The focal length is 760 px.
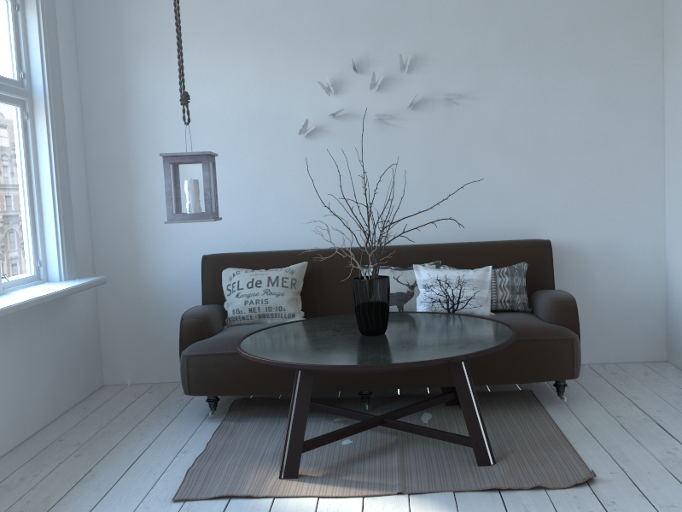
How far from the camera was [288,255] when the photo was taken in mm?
4637

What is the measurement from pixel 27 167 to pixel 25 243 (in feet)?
1.34

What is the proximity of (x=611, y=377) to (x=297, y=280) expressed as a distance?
1.96 m

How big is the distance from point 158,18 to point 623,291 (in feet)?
11.1

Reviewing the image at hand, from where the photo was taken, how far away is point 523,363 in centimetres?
385

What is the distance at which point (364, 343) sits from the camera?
3.37m

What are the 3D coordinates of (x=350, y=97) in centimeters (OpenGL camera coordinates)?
(6, 100, -476)

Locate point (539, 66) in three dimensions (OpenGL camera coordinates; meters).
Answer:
(1.23, 1.18, -4.68)

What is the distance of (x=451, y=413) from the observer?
154 inches

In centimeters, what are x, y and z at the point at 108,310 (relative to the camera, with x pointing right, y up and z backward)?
(-150, -35, -495)

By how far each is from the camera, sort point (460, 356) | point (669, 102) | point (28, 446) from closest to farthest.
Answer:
point (460, 356), point (28, 446), point (669, 102)

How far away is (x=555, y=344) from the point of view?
3.87 metres

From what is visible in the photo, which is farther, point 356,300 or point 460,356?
point 356,300

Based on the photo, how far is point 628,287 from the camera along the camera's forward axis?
4.76 metres

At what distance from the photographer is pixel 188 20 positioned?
477cm

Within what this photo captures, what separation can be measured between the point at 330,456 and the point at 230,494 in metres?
0.55

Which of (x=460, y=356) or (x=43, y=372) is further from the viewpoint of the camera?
(x=43, y=372)

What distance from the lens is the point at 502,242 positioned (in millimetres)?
4583

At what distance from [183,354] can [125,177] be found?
4.67ft

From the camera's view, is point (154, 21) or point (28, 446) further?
point (154, 21)

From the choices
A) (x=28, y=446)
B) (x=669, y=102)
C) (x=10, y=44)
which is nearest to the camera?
(x=28, y=446)

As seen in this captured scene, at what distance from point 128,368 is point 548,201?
2909 millimetres

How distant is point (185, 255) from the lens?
16.1 feet
